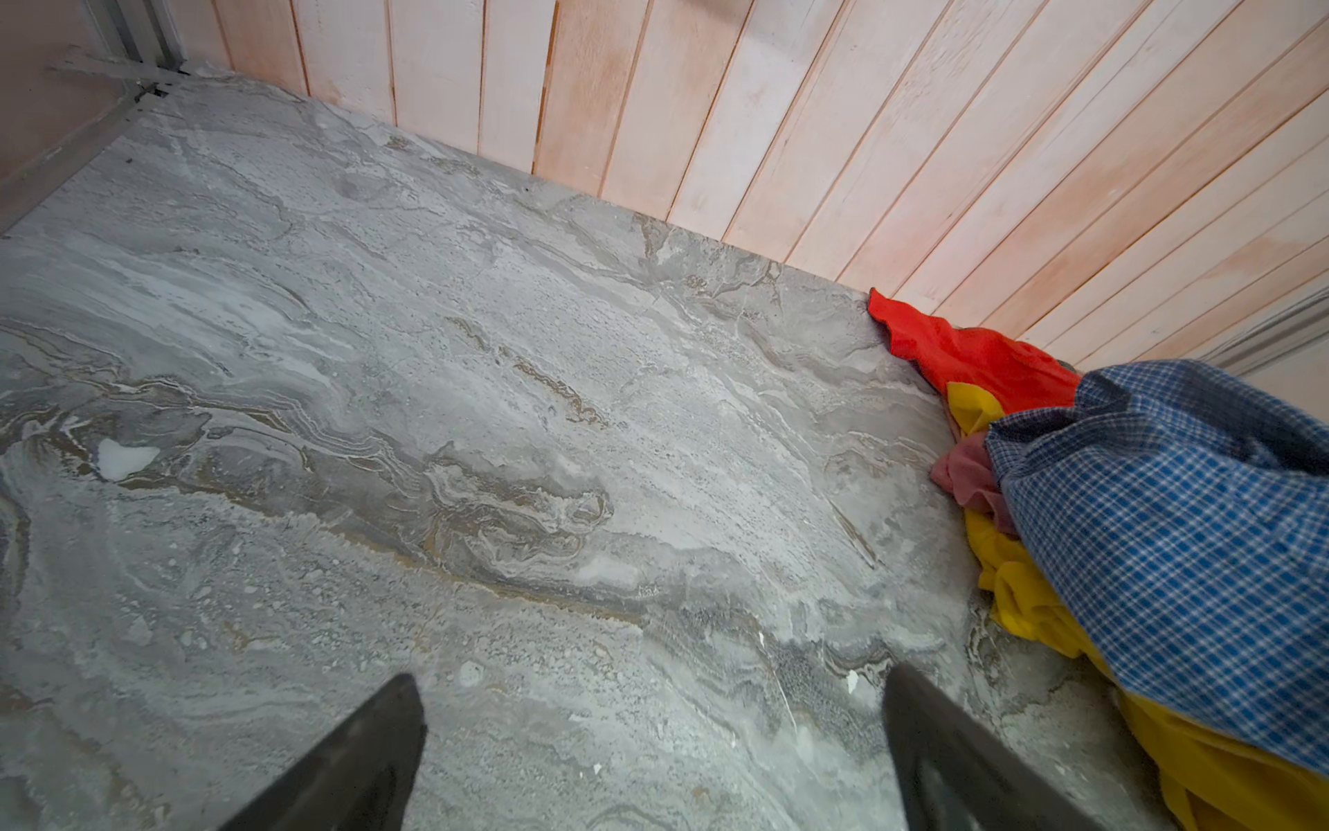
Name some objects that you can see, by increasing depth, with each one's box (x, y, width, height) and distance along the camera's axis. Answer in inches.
1. pink cloth: [930, 430, 88, 109], 15.0 in
2. red cloth: [868, 289, 212, 125], 18.4 in

